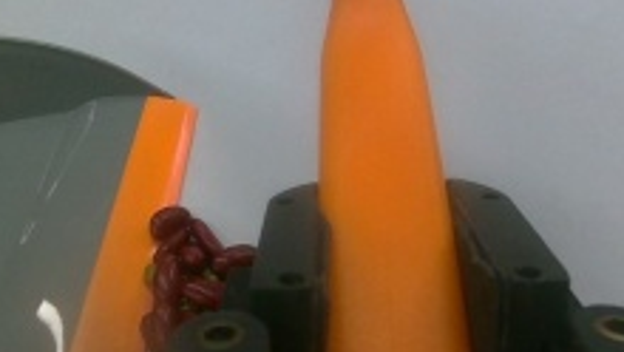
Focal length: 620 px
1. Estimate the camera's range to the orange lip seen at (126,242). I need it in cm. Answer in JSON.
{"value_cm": 17.8}
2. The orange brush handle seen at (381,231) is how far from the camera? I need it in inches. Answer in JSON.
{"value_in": 3.8}
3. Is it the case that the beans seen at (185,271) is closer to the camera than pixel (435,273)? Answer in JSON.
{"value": false}
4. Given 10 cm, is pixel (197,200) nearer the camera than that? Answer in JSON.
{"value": false}
